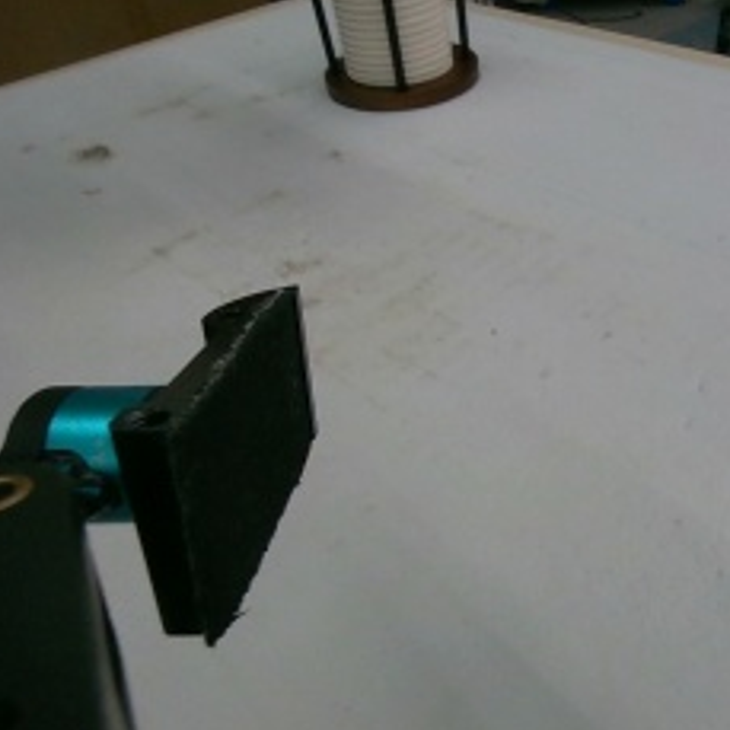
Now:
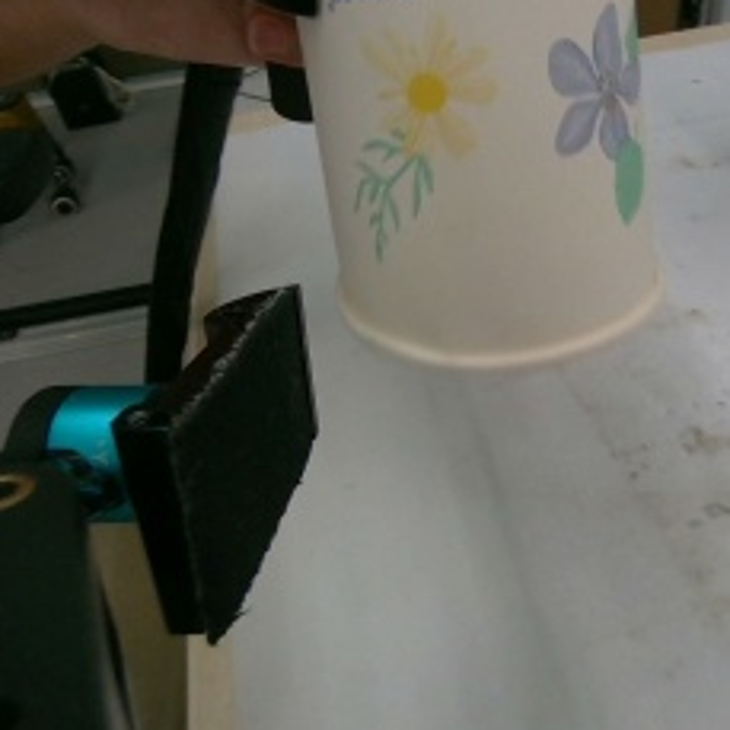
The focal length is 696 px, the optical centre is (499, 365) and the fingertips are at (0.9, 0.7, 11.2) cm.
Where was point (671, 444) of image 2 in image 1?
[270, 277]
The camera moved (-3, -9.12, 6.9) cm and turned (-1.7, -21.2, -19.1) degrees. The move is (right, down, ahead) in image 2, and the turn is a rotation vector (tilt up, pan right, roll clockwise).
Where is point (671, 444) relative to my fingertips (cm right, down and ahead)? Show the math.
In image 1: (270, 277)
Lens distortion: small
Without the rotation = (270, 277) rotated by (1.7, 21.2, 19.1) degrees = (573, 234)
Disparity in y = 234 - 444 = -210 px
Pixels from centre = 234 - 365 = -131 px
Depth = (focal length × move down - pixels from centre × move ahead) / disparity = (696 × (-9.12) - (-131) × 6.9) / (-210) = (-6347.52 - (-903.9)) / (-210) = -5443.62 / (-210) = 25.9 cm
Right of the camera = (x - centre x) × depth / focal length = (671 - 499) × 25.9 / 696 = 6.4 cm
Down from the camera = (y - centre y) × depth / focal length = (444 - 365) × 25.9 / 696 = 2.9 cm
From the fingertips = (right, down, depth) - fingertips = (6.4, 2.9, 25.9) - (0.9, 0.7, 11.2) = (5.5, 2.2, 14.7) cm
Between the fingers? no
